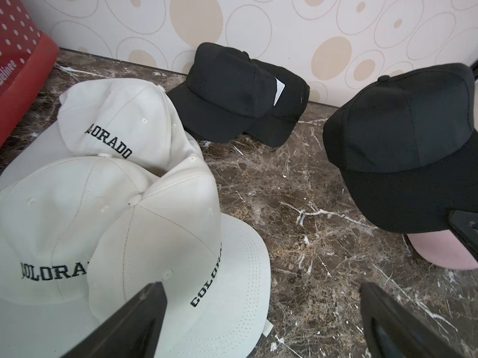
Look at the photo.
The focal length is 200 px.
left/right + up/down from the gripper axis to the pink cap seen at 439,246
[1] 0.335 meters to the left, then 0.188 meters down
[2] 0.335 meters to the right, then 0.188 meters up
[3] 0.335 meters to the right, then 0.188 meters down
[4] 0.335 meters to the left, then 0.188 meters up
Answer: 3
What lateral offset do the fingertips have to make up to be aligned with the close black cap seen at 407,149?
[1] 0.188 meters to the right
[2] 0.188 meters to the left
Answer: 1
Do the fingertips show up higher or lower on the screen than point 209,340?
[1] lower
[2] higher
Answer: 2
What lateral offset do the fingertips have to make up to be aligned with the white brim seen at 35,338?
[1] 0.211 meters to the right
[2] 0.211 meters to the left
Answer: 2
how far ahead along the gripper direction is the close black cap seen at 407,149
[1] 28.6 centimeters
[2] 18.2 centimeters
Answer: 2
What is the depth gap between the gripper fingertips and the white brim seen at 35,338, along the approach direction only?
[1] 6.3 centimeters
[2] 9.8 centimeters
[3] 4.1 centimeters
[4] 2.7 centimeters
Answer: 3
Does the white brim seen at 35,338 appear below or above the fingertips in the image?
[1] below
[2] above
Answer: 1
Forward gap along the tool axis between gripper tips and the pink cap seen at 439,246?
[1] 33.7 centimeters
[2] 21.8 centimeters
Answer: 2
